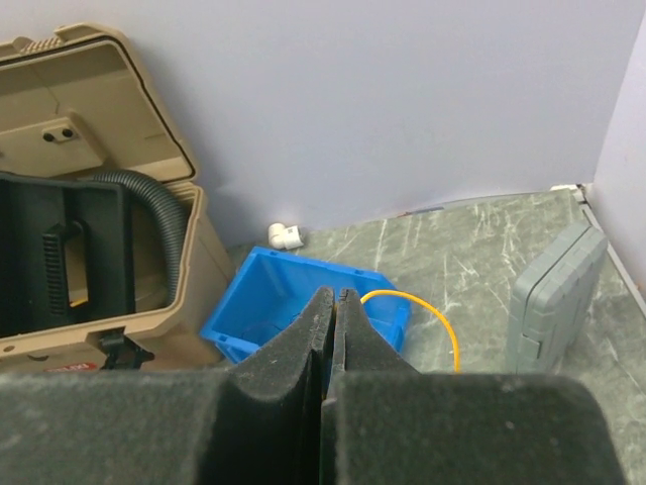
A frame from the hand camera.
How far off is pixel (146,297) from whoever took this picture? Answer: 74.3 centimeters
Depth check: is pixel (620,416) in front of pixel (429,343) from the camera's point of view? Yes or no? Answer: yes
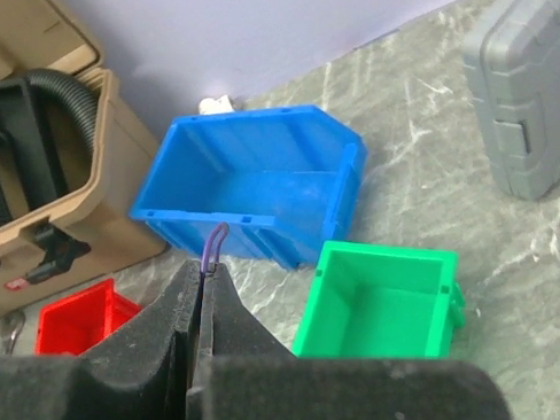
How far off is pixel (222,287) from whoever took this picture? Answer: 11.8 centimeters
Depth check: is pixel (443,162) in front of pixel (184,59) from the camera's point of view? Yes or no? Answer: yes
